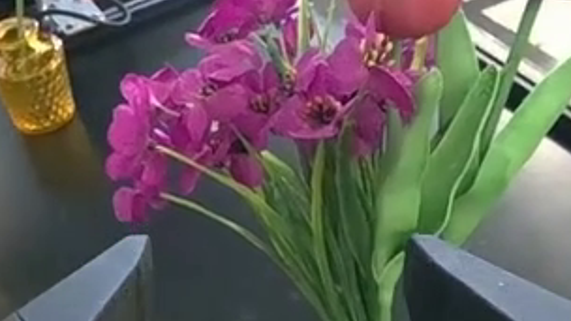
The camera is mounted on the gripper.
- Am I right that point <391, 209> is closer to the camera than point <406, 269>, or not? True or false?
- false
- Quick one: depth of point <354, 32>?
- 197 millimetres
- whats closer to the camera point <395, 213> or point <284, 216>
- point <395, 213>
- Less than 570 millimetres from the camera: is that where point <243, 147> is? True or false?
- true
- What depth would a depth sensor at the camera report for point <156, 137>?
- 233 millimetres
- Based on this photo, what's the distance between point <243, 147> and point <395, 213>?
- 67 millimetres
